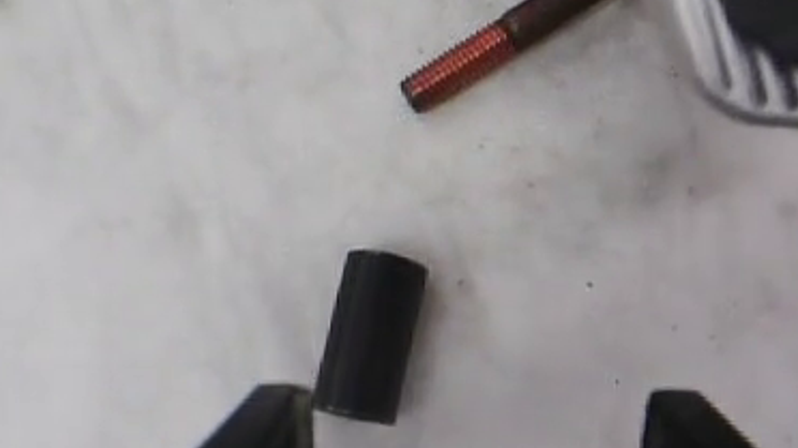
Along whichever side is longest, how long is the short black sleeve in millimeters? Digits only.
34
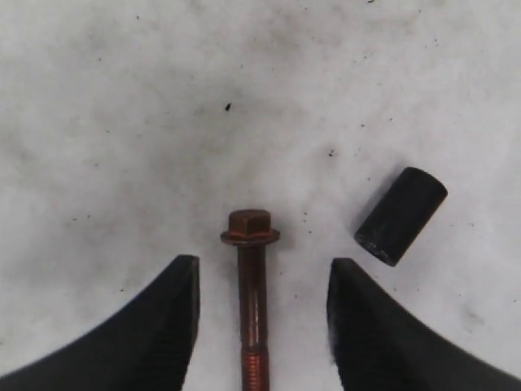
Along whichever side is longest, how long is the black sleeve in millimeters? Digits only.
36
